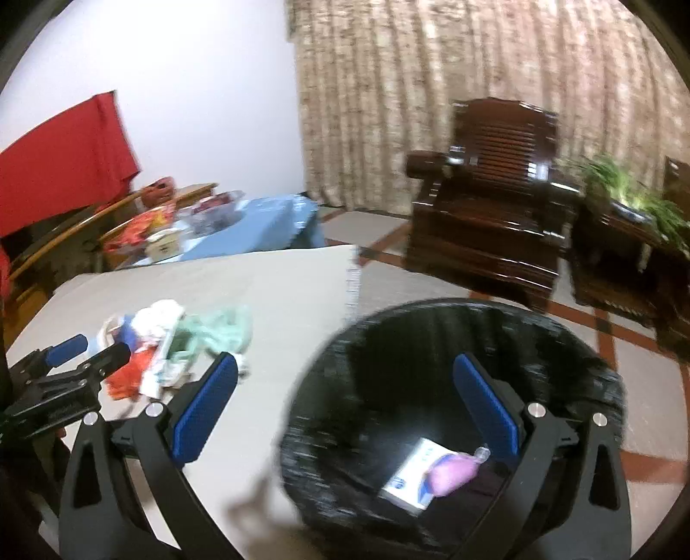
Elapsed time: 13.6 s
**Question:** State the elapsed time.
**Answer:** 13.6 s

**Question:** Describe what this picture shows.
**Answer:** An open robot gripper with blue pads is over a black-lined bin holding a few items, beside a cloth-covered table with a pile of things on it, in a room with dark wooden furniture and patterned curtains.

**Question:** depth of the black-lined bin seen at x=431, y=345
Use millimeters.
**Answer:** approximately 331 millimetres

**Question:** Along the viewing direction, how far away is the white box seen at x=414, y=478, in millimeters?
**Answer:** approximately 206 millimetres

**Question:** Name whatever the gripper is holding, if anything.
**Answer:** nothing, it's empty

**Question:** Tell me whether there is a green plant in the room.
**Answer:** Yes, there is a green plant on the right side.

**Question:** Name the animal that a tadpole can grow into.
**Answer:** A tadpole can grow into a frog.

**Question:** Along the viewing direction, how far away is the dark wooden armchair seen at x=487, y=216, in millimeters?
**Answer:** approximately 1078 millimetres

